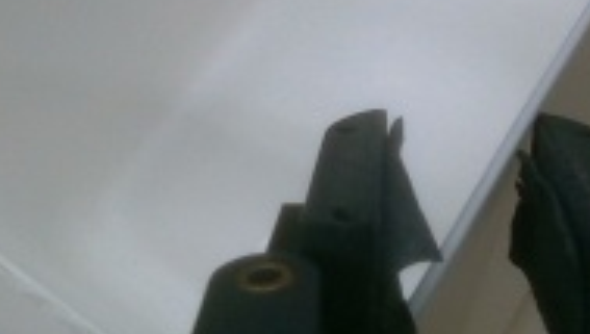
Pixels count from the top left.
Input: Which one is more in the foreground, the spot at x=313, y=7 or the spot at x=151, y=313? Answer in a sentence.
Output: It's the spot at x=151, y=313.
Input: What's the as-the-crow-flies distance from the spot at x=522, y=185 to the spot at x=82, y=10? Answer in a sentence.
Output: My estimate is 213 mm.
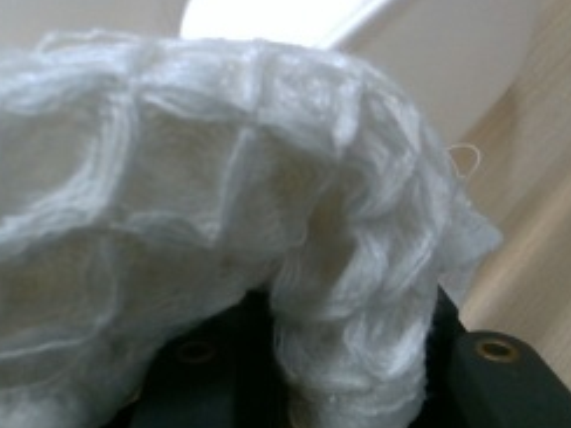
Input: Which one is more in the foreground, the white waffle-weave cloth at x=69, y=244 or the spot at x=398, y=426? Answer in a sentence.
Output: It's the white waffle-weave cloth at x=69, y=244.
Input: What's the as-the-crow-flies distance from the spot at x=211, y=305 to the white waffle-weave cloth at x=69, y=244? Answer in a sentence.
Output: My estimate is 22 mm.
